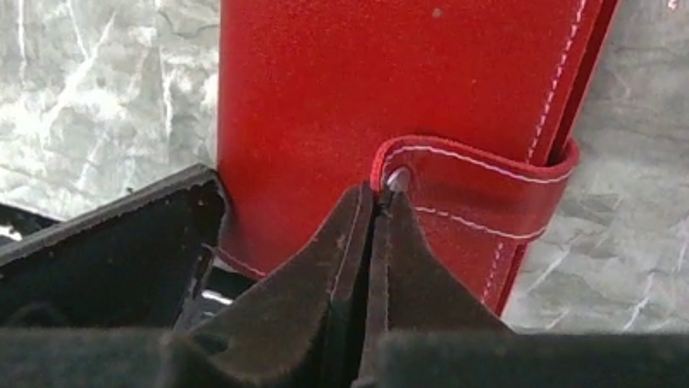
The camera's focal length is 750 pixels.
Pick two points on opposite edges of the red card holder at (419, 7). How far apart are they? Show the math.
Real size: about 7.5 cm
Opposite edges: (221, 52), (573, 143)
Apparent size = sqrt((573 - 221)^2 + (143 - 52)^2) = 364 px
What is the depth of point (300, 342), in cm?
7.3
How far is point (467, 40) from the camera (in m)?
0.137
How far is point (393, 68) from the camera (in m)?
0.144
